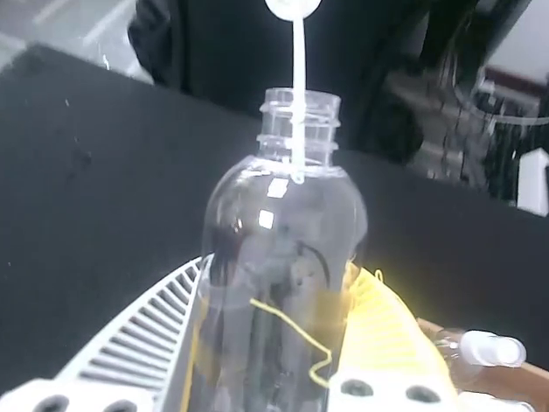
the spot at pixel [51, 371] z distance from camera ... 0.347 meters
the spot at pixel [79, 271] z distance from camera ... 0.398 meters
depth gap the spot at pixel [495, 374] vs the spot at pixel [95, 358] ... 0.254 meters
the spot at pixel [140, 117] observed depth ... 0.511 meters
the spot at pixel [63, 115] → the spot at pixel [495, 374] length ... 0.544 meters
